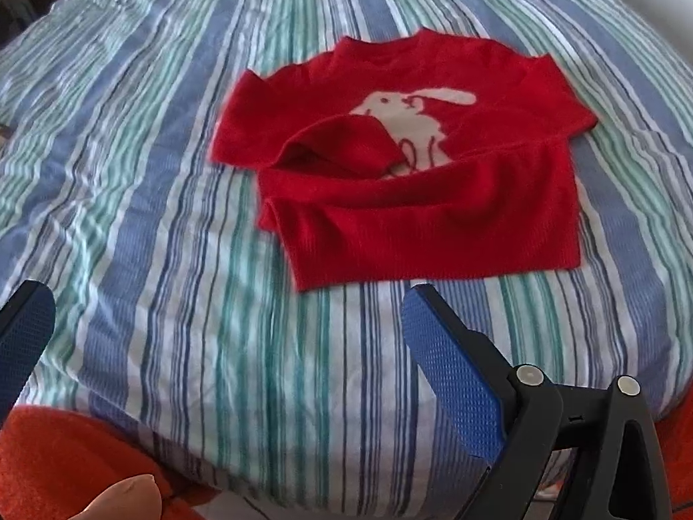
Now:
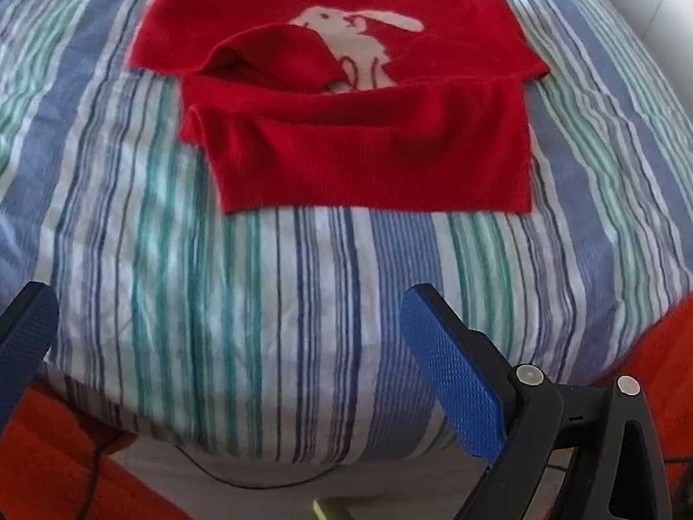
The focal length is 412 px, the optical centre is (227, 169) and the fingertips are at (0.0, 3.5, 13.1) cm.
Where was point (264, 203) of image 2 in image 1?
[333, 282]
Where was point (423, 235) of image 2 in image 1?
[476, 300]
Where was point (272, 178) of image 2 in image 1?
[340, 259]
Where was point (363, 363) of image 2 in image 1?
[420, 419]
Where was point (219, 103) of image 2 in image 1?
[291, 194]
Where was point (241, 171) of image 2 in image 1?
[312, 255]
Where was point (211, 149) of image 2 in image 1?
[285, 237]
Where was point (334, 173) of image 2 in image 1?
[395, 250]
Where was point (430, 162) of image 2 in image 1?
[483, 230]
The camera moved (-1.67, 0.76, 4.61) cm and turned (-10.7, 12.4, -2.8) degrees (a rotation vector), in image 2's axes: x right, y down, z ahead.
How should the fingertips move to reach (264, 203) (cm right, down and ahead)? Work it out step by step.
Match in image 1: (333, 282)
Lens distortion: too large to triangulate
Depth by eye ~ 31.8 cm
Right of the camera = (x - centre x) * depth / focal length = (264 - 227) * 31.8 / 412 = 2.9 cm
Down from the camera = (y - centre y) * depth / focal length = (203 - 169) * 31.8 / 412 = 2.6 cm
Offset = (right, down, depth) - fingertips = (2.9, 2.6, 31.8) - (0.0, 3.5, 13.1) = (2.9, -0.9, 18.7) cm
Between the fingers? no
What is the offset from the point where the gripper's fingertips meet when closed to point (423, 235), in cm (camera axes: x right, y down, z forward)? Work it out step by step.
Match in image 1: (476, 300)
Lens distortion: too large to triangulate
Depth by eye ~ 29.2 cm
Right of the camera ~ 15.2 cm
Down from the camera ~ 5.2 cm
Offset = (right, down, depth) - fingertips = (15.2, 5.2, 29.2) - (0.0, 3.5, 13.1) = (15.2, 1.7, 16.1) cm
Between the fingers? no
